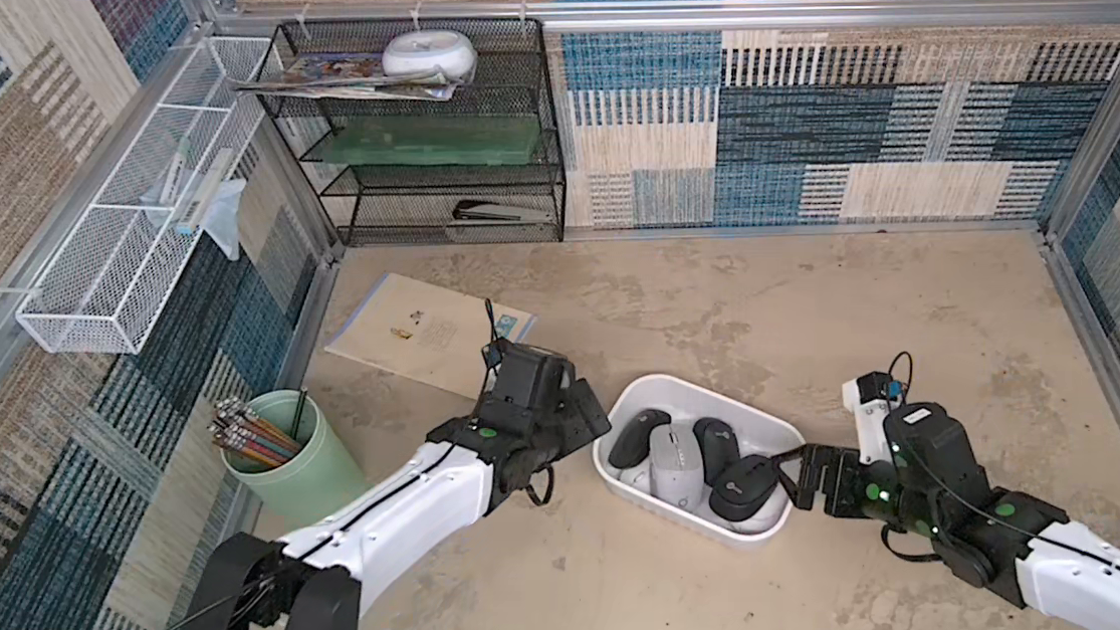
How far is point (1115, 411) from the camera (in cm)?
103.2
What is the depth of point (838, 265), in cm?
118.7
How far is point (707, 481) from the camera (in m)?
0.918
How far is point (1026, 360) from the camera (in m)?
1.072
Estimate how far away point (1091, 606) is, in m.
0.540
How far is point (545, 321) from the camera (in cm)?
113.1
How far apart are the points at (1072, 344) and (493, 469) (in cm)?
86.9
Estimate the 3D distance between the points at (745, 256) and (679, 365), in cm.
23.3
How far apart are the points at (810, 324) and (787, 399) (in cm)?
15.1
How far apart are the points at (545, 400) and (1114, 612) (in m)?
0.481
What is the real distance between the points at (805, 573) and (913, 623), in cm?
12.8
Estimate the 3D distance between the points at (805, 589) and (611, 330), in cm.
44.8
